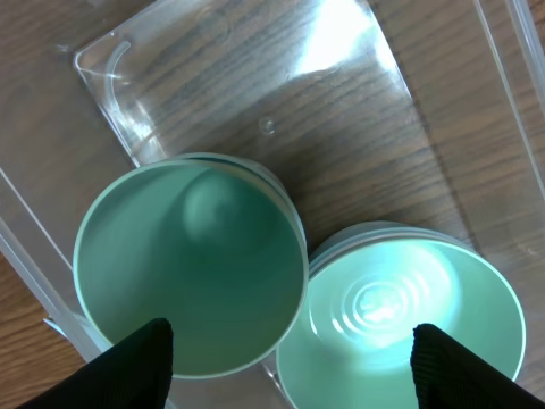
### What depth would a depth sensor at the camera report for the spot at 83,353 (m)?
It's 0.144m away.

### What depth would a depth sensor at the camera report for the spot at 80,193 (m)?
It's 0.233m away.

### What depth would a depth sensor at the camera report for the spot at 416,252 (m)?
It's 0.203m away.

